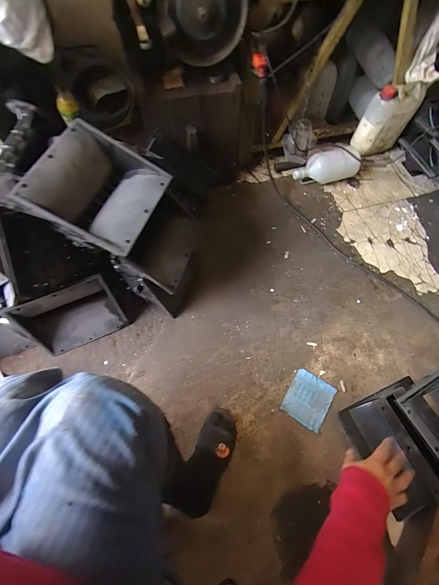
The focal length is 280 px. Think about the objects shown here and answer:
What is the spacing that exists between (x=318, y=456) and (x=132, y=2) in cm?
139.3

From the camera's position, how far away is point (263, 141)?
1166mm

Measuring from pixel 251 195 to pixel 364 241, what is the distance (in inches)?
18.75

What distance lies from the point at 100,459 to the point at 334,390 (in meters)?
0.666

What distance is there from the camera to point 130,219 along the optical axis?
0.623 metres

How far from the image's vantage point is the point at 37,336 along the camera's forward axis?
0.843 metres

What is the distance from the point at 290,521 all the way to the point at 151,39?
125.8 centimetres

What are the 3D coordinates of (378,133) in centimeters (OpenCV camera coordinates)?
(66.3, -66.5, 118.6)

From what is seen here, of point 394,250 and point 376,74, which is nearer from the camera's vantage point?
point 394,250

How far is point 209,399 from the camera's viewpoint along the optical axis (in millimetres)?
811

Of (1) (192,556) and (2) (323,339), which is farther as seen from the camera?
(2) (323,339)

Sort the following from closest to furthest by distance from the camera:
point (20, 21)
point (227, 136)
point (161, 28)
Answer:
point (20, 21) → point (161, 28) → point (227, 136)

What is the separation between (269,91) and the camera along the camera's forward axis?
0.956 meters

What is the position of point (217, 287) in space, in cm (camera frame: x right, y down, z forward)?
(-0.6, -1.6, 94.1)

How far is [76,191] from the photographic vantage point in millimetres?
639

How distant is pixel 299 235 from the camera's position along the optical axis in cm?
108.3

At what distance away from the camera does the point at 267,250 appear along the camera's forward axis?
3.402ft

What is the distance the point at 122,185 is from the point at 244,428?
0.707 meters

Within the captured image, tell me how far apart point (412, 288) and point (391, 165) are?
2.018 ft

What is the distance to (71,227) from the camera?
1.885ft

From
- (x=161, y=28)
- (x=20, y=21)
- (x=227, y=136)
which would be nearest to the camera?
(x=20, y=21)

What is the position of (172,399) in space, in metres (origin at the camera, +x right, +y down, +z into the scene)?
(-0.133, 0.305, 0.809)

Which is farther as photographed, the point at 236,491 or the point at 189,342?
the point at 189,342
